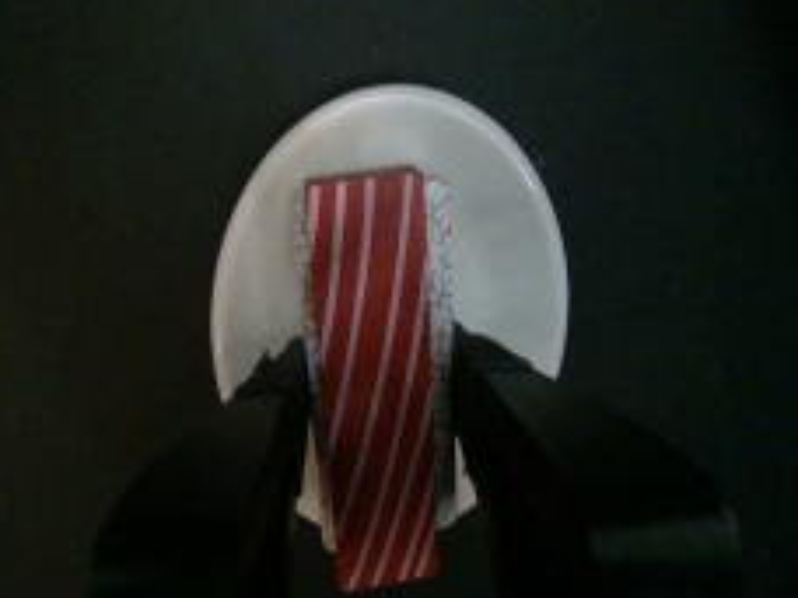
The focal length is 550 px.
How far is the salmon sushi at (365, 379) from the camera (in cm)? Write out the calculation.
Real size ≈ 3.2 cm
Edge pixels: (313, 383), (450, 374)
Apparent size = √((450 - 313)² + (383 - 374)²) = 137 px
Depth = focal length × real size / apparent size = 550 × 3.2 / 137 = 12.8 cm
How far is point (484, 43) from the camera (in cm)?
15.4
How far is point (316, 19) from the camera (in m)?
0.148
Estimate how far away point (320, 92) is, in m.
0.152
